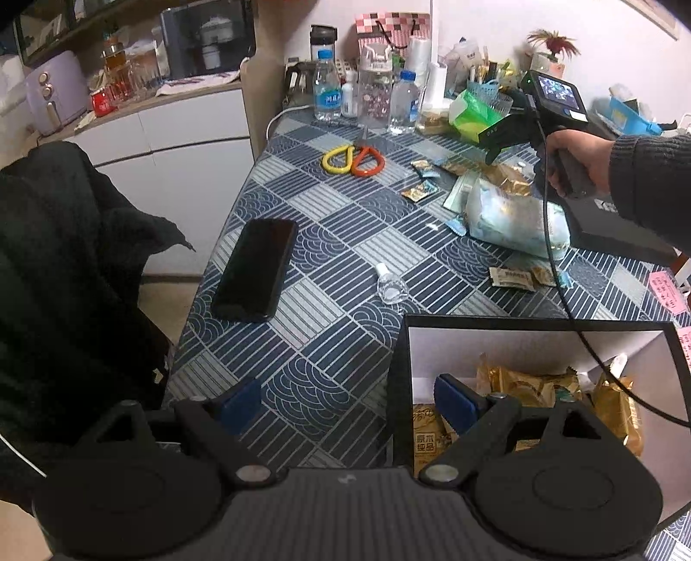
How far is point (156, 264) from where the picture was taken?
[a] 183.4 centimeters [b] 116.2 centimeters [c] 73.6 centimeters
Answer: [b] 116.2 centimeters
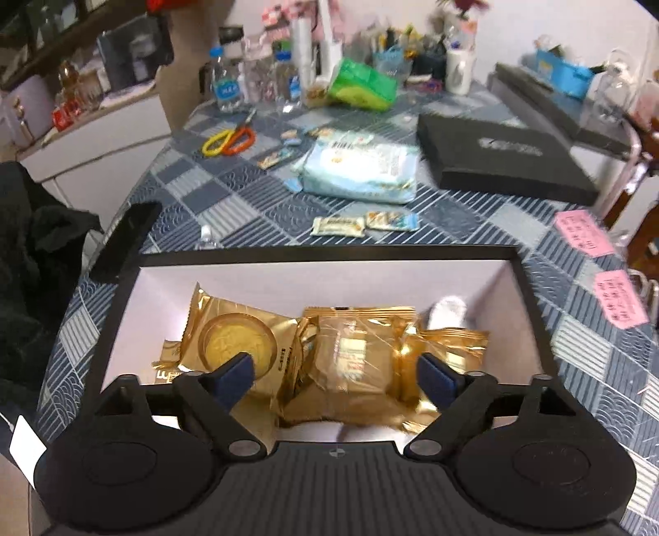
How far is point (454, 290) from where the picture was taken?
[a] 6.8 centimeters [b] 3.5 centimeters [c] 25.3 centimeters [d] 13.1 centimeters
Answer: [c] 25.3 centimeters
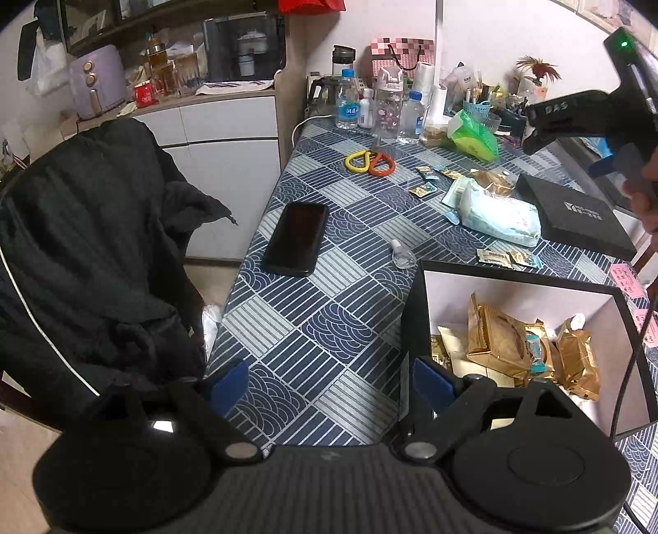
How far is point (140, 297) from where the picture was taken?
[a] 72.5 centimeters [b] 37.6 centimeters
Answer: [b] 37.6 centimeters
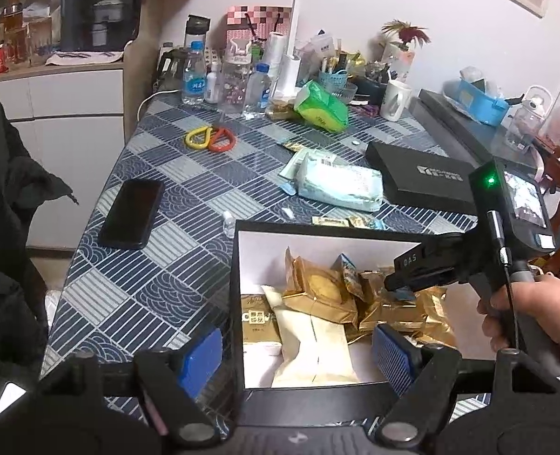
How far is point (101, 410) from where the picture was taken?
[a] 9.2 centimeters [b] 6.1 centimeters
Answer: [b] 6.1 centimeters
